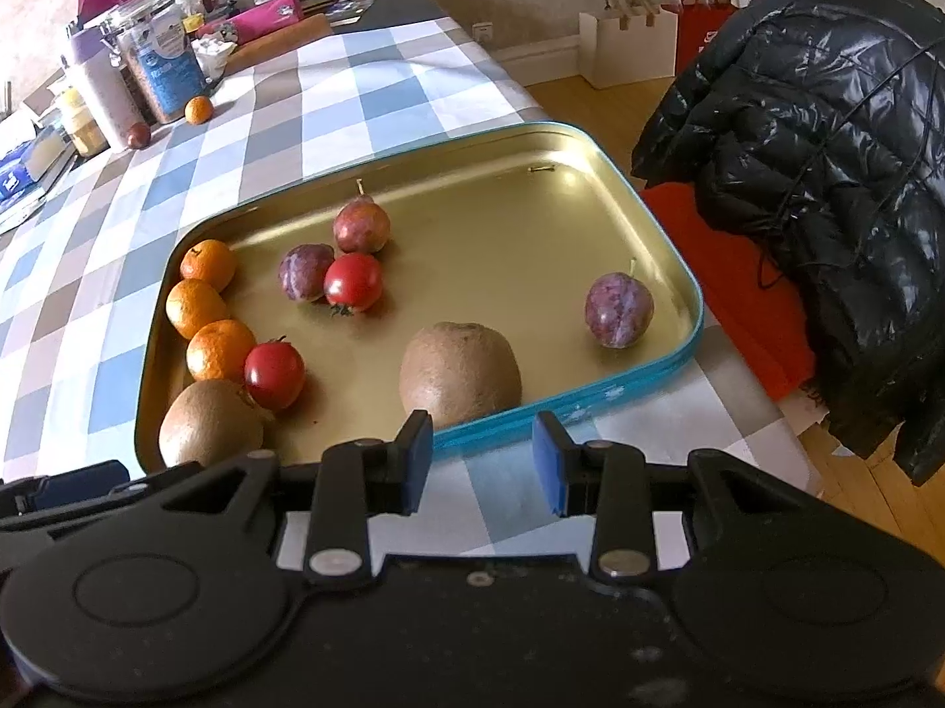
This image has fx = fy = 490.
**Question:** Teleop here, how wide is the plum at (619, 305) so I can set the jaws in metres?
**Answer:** approx. 0.034m

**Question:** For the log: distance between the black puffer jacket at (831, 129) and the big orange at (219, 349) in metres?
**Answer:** approx. 0.690m

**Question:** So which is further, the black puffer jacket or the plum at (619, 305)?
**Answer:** the black puffer jacket

